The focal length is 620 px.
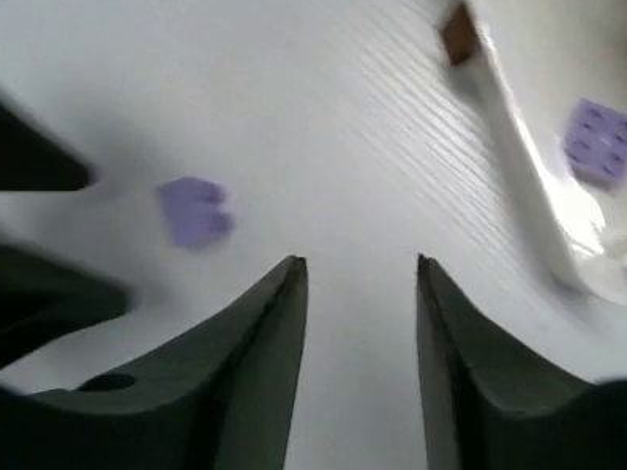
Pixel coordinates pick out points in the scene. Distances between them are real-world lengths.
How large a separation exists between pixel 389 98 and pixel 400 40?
0.106 feet

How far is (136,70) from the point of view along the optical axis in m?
0.36

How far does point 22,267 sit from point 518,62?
0.642 feet

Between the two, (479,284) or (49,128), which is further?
(49,128)

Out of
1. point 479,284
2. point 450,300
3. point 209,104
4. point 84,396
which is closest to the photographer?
point 84,396

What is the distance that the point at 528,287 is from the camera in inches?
12.11

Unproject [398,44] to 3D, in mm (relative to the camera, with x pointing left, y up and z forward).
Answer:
(-46, 102, 325)

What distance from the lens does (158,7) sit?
1.167ft

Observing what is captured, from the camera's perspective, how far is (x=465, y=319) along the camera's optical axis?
0.336 feet

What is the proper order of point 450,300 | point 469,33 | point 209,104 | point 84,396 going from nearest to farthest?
point 84,396 < point 450,300 < point 469,33 < point 209,104

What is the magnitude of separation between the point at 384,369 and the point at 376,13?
19.0cm

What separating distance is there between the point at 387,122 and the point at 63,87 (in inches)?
7.41

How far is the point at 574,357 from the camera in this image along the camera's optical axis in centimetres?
30.2

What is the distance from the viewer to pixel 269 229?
13.34 inches

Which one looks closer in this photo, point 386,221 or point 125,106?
point 386,221

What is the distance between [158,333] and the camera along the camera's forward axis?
352 mm

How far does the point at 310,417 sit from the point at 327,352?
0.04m

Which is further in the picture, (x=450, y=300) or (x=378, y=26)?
(x=378, y=26)

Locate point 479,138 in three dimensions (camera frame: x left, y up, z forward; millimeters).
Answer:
(-87, 51, 314)

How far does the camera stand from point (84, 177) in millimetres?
305

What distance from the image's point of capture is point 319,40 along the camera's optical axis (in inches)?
13.17

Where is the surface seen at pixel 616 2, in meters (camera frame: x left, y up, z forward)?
(-0.157, 0.121, 0.298)

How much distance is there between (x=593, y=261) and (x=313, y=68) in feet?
0.59
